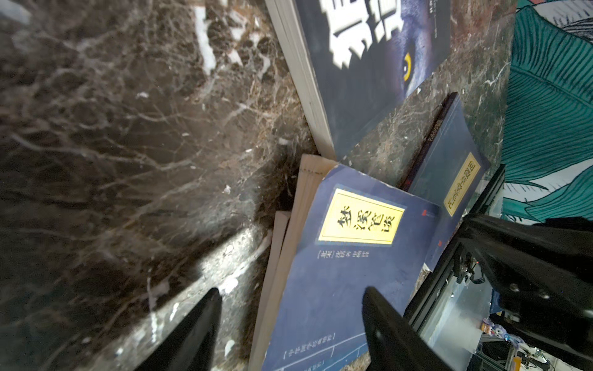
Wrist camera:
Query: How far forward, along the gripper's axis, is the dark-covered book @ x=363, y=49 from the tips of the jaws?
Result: Approx. 9.6 centimetres.
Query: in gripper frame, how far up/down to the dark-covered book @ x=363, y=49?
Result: Up by 9.8 centimetres.
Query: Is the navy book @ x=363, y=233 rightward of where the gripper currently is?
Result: Yep.
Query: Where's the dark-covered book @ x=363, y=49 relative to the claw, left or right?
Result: Right.
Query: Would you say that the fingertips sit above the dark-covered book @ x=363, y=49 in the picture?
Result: Nope.
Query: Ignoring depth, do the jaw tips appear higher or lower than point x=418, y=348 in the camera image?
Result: Higher.
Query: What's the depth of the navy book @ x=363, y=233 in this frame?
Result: Approx. 14.9 centimetres.
